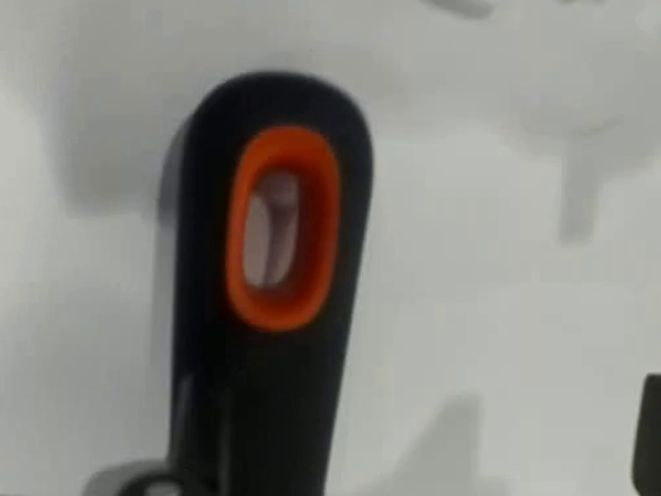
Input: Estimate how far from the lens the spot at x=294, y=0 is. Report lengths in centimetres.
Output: 18.9
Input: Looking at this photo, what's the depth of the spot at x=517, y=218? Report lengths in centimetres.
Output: 21.3
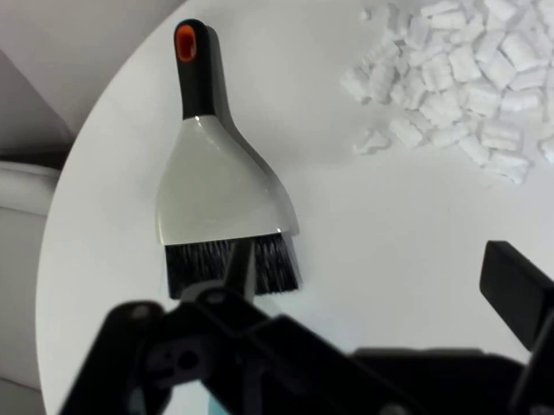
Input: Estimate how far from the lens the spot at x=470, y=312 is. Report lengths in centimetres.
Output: 39.1
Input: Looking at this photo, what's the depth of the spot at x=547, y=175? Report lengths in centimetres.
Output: 35.9
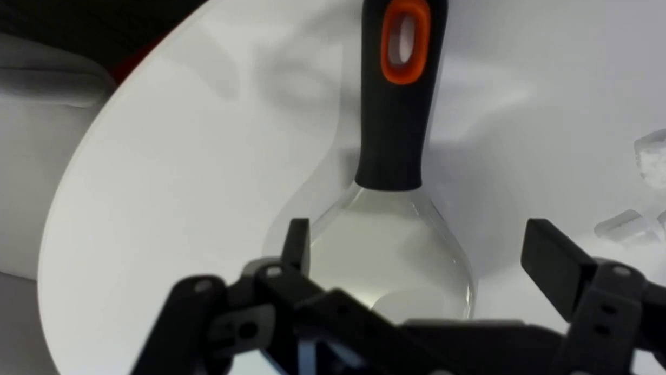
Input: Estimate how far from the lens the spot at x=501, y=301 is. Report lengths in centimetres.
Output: 30.7
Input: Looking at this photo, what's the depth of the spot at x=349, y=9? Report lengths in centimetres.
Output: 20.2
